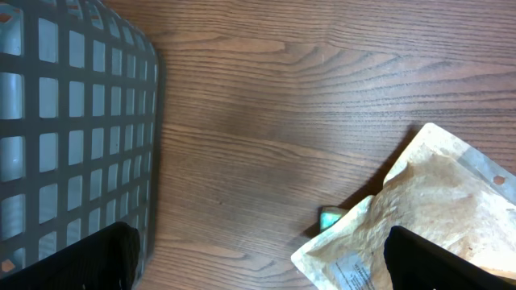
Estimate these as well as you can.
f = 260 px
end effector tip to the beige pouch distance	22.3 cm.
